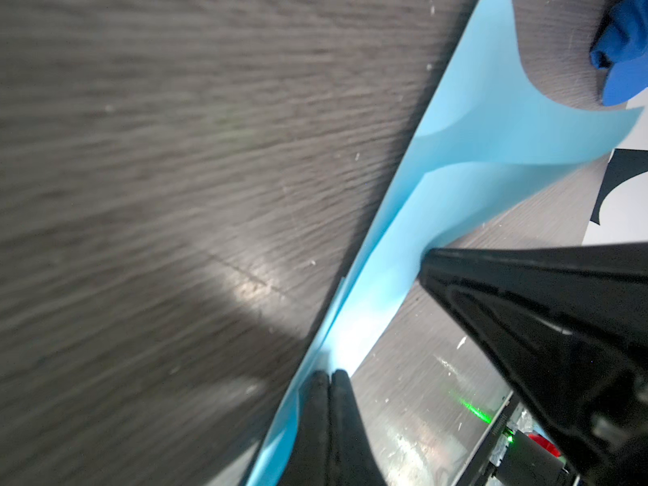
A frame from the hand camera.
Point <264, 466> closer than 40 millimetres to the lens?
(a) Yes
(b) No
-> b
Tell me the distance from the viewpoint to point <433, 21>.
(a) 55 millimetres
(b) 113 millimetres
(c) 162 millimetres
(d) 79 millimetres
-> d
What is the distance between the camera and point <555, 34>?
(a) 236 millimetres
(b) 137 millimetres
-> b
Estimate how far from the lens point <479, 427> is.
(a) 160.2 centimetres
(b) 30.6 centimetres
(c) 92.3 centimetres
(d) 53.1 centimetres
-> b
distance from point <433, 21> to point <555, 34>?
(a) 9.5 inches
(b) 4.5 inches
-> b
